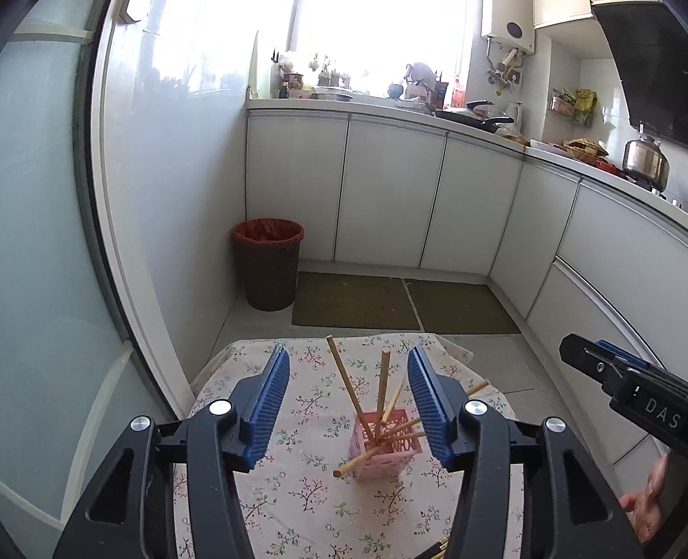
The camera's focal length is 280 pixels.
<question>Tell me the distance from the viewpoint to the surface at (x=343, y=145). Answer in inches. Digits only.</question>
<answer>40.0</answer>
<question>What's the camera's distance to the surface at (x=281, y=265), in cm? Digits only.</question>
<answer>98.5</answer>
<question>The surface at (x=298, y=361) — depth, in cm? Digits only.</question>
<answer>53.5</answer>
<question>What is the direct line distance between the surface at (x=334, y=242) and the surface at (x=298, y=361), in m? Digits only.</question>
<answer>0.779</answer>
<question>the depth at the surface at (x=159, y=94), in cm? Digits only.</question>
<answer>37.2</answer>
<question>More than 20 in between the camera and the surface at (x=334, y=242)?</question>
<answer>yes</answer>
